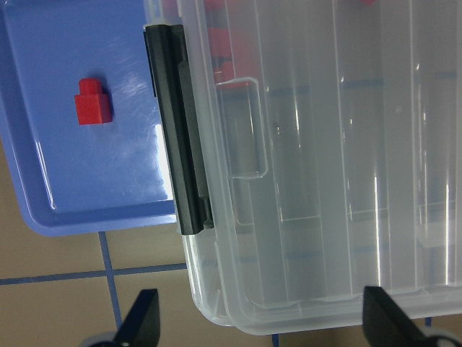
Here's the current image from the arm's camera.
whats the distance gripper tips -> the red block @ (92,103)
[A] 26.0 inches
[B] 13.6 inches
B
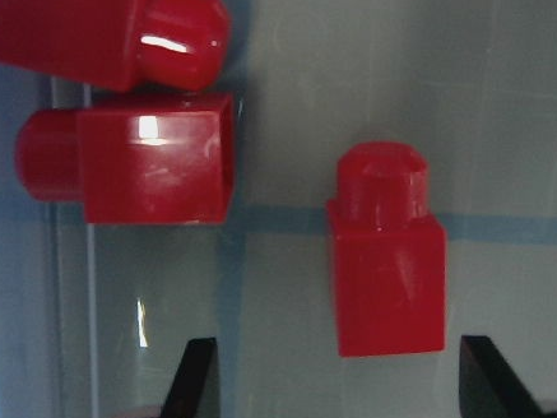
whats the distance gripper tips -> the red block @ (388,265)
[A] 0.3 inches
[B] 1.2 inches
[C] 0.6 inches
B
